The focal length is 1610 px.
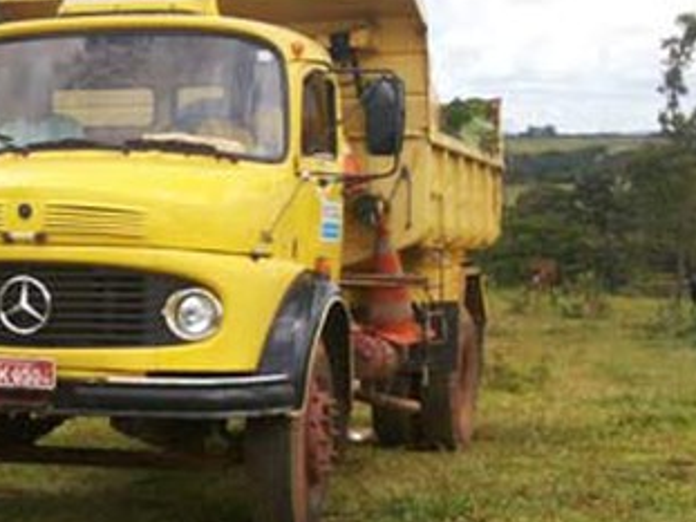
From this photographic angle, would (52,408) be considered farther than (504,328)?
No

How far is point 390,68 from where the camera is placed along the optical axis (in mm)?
10262

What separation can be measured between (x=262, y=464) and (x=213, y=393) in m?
0.60

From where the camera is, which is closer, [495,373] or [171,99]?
[171,99]

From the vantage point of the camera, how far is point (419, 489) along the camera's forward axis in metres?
9.00

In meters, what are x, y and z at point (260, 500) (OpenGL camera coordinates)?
(-0.38, -1.05, -7.11)

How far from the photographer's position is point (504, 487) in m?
9.12

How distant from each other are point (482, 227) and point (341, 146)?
4.41m

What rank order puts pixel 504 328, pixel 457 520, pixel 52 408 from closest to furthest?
pixel 52 408
pixel 457 520
pixel 504 328

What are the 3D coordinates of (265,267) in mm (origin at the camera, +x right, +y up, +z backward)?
(-360, -29, -7015)

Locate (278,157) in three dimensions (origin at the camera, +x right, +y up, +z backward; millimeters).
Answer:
(-325, 483, -7549)

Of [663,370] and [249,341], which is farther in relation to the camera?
[663,370]

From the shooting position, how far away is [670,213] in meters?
46.6

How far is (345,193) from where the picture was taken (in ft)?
29.0

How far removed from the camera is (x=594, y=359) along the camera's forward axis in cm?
2334

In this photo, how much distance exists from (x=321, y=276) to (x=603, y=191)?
40.6 metres

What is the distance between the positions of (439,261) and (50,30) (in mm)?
3911

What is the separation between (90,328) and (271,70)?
1.73 metres

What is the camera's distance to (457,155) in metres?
11.3

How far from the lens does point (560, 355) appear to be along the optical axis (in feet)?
78.0

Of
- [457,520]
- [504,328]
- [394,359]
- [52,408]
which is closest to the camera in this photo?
[52,408]

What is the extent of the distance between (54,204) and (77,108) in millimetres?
1073

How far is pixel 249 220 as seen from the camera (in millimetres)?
7024
